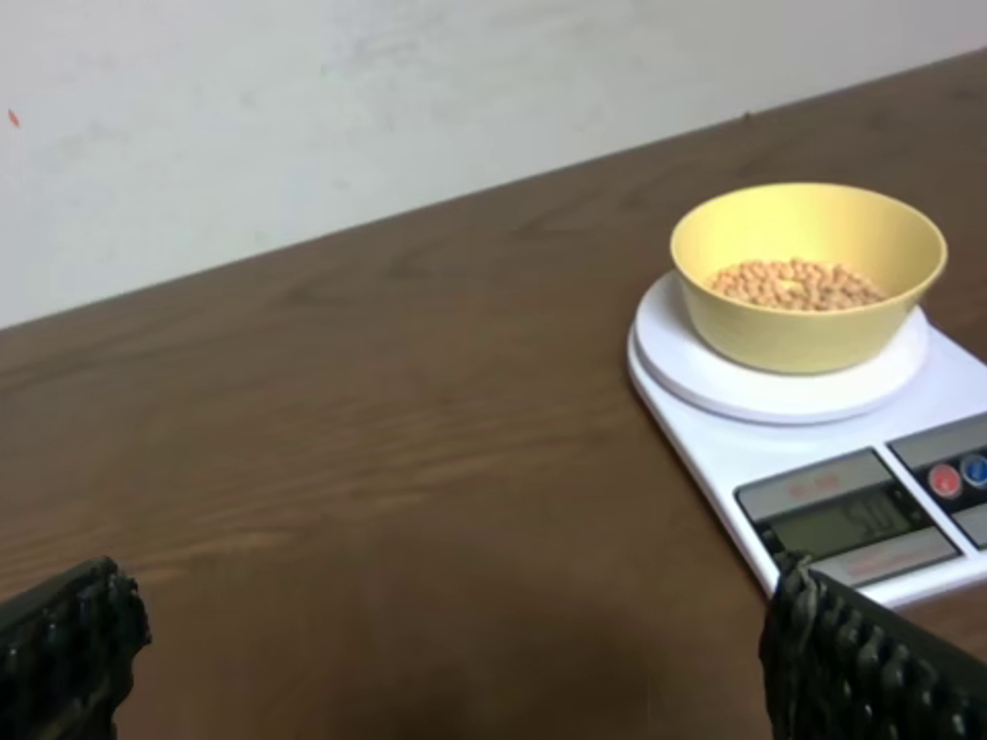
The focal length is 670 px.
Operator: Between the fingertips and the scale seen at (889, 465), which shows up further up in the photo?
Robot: the scale seen at (889, 465)
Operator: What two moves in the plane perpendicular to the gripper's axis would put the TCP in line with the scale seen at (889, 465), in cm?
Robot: right 18.7 / down 9.1
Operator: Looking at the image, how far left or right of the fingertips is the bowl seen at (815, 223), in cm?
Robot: right 19.2
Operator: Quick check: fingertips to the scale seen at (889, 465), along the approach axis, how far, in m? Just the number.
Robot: 0.170
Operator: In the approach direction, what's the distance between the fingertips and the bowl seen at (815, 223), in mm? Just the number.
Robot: 286
